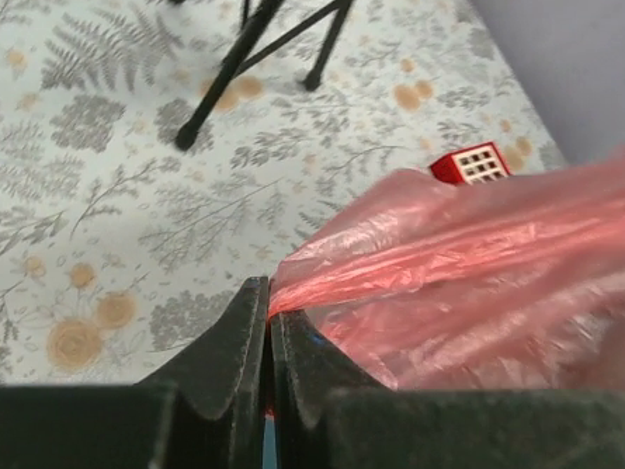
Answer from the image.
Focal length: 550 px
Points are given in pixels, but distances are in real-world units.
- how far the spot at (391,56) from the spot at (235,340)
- 686mm
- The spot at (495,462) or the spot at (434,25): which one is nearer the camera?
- the spot at (495,462)
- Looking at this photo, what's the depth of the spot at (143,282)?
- 458mm
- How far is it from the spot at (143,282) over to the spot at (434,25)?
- 577mm
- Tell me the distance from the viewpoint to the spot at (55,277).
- 424mm
